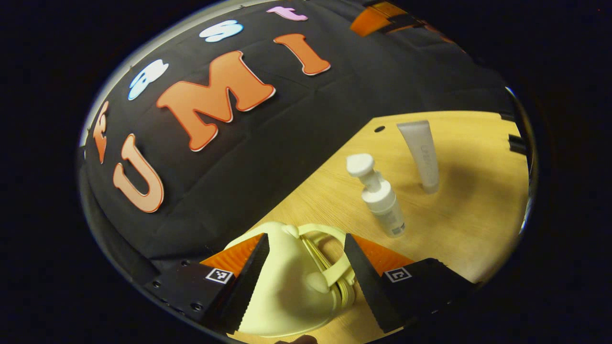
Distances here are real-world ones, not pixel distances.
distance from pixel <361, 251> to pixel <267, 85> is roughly 66.5 centimetres
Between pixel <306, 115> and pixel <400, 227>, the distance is 58.7 centimetres.
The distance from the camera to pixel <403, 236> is 26.1 centimetres.
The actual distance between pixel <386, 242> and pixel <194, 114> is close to 73.7 centimetres.
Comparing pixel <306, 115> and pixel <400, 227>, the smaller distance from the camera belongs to pixel <400, 227>.
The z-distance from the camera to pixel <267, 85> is 51.4 centimetres.
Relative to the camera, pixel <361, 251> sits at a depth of 9.7 centimetres.
